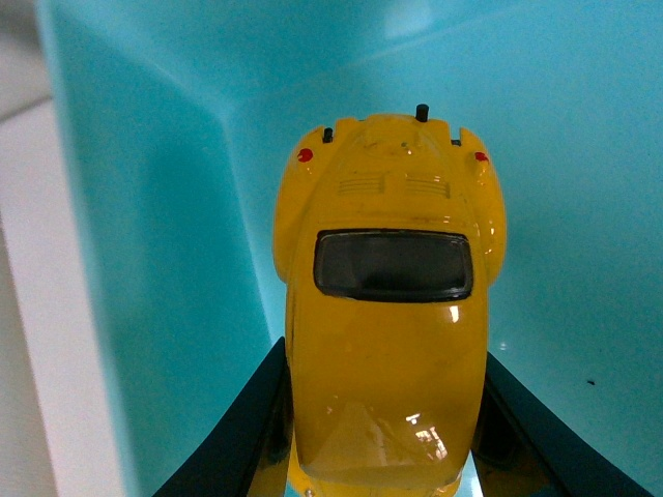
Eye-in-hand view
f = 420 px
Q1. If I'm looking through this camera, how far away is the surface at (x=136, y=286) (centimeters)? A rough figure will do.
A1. 13 centimeters.

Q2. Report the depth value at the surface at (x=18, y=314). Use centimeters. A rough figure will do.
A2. 25 centimeters.

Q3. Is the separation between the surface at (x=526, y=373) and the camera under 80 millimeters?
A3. No.

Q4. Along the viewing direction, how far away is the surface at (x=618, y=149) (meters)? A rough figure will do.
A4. 0.18 meters.

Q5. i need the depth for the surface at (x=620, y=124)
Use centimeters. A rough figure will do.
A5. 18 centimeters.

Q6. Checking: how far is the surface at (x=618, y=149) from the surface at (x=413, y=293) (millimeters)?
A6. 171 millimeters.

